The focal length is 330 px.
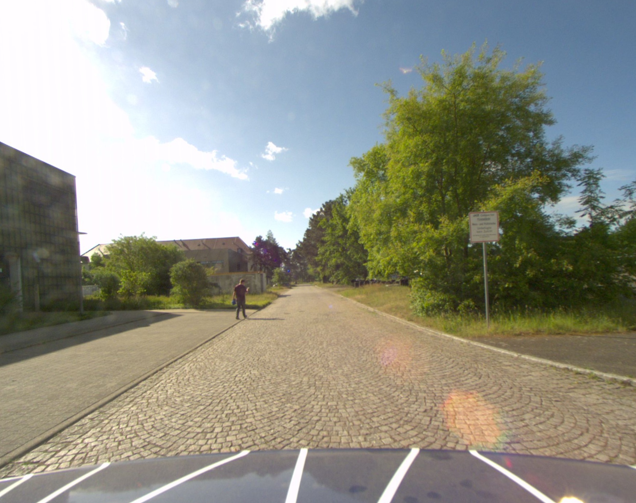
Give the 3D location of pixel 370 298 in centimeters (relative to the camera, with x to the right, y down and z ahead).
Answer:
(335, 308, 2118)

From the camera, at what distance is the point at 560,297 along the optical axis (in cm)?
1053

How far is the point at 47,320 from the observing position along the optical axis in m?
14.1

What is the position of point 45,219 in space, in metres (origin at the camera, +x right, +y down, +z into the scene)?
(-18.67, -2.10, 22.07)

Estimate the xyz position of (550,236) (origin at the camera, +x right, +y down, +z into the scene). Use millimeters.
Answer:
(7001, -398, 10380)

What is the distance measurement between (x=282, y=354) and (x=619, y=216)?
1049cm

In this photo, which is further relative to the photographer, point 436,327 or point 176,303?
point 176,303

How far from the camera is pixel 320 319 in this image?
13888 mm

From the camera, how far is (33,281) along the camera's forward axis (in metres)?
20.4

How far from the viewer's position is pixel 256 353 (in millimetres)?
7563

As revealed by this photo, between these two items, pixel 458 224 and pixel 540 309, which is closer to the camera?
pixel 540 309

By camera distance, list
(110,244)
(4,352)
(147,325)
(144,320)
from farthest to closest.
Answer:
1. (110,244)
2. (144,320)
3. (147,325)
4. (4,352)

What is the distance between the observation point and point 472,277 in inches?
389

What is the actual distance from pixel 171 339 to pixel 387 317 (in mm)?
8241

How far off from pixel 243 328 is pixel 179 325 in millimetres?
2948

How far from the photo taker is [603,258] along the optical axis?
8.93m

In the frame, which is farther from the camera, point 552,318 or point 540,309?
point 540,309

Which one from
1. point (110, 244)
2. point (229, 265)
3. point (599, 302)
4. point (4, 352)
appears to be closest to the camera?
point (4, 352)

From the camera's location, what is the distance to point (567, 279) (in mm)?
9816

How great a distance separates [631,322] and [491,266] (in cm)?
336

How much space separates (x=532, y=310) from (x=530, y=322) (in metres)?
0.87

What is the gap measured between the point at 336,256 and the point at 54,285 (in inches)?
1035

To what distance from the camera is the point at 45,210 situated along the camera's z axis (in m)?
22.2
